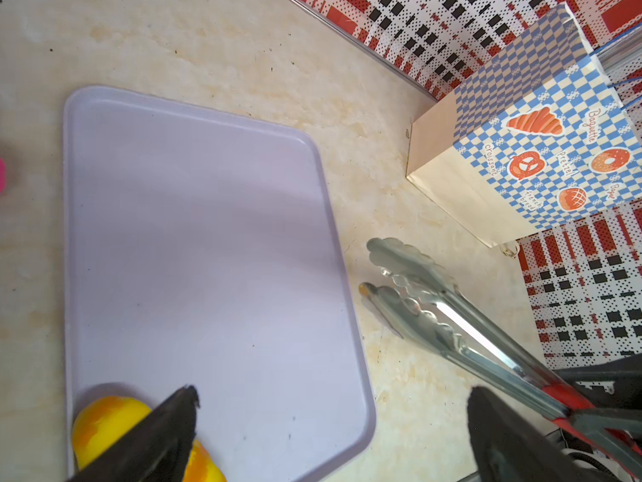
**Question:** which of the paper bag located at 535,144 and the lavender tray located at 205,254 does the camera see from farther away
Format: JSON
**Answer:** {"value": "paper bag"}

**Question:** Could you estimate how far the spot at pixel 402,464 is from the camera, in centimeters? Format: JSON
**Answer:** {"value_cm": 34.7}

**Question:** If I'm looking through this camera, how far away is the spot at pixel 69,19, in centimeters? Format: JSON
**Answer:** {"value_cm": 28.8}

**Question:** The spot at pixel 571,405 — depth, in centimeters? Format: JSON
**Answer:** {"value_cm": 20.7}

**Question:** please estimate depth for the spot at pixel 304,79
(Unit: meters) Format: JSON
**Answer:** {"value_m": 0.453}

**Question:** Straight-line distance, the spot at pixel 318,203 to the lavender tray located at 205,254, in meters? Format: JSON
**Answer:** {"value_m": 0.163}

